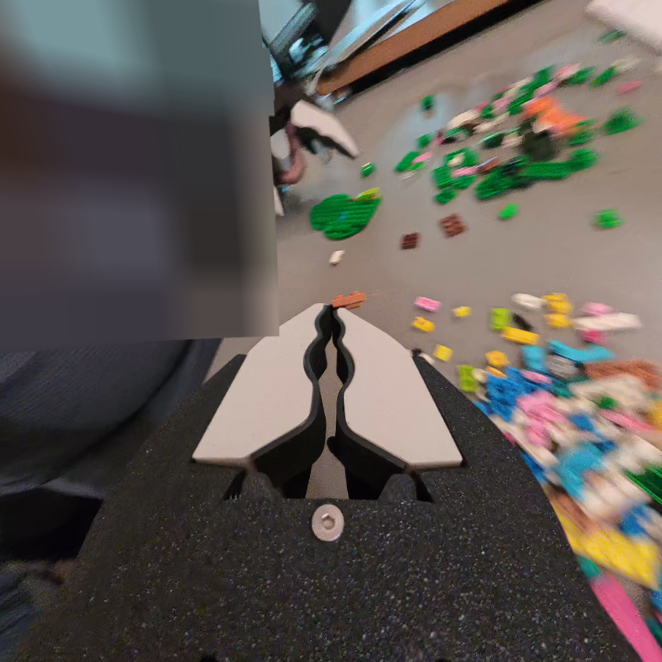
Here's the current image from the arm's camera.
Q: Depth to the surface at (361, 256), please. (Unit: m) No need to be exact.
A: Close to 0.29 m.
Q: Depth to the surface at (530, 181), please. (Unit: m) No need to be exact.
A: Close to 0.24 m.
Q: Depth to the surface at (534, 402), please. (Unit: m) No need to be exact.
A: Close to 0.15 m.
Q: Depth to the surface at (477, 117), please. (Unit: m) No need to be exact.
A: Close to 0.32 m.
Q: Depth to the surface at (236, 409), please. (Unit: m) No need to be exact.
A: Close to 0.07 m.
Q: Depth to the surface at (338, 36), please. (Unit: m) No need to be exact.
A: Close to 0.65 m.
